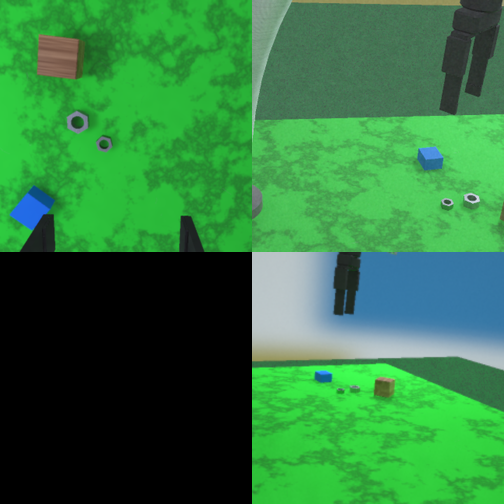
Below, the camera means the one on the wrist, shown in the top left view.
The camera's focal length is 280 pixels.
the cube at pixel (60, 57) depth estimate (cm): 31.0
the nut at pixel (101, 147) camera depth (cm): 37.3
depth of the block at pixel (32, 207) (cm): 37.1
